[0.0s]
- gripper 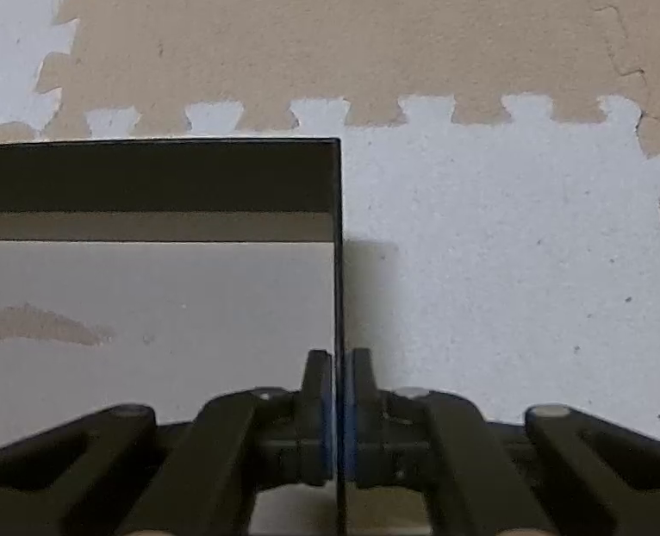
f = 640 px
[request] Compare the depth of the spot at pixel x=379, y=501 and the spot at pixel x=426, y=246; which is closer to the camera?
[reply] Pretty sure it's the spot at pixel x=379, y=501.
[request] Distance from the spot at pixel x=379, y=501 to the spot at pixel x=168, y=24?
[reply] It's about 24.1 cm.
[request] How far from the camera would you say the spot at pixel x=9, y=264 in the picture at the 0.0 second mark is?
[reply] About 24.1 cm.
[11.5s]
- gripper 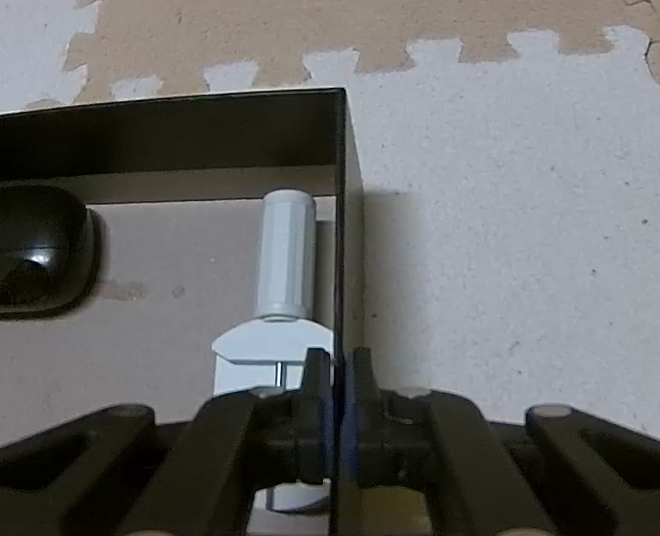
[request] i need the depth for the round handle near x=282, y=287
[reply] About 21.2 cm.
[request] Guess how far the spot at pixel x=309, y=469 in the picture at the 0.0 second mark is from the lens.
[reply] 9.3 cm, roughly.
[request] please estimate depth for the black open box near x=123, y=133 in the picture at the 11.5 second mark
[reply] About 21.6 cm from the camera.
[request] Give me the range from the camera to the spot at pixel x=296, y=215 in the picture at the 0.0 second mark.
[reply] Roughly 22.5 cm.
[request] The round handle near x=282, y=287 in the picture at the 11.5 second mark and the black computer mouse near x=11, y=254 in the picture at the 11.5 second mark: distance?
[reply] Estimated: 11.1 cm.
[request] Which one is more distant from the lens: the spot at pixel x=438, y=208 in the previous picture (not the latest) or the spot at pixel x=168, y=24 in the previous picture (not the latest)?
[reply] The spot at pixel x=168, y=24 in the previous picture (not the latest) sits farther back.
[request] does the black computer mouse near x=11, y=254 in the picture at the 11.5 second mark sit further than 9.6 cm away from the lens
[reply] yes
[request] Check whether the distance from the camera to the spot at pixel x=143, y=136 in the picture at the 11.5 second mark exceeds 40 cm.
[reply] no
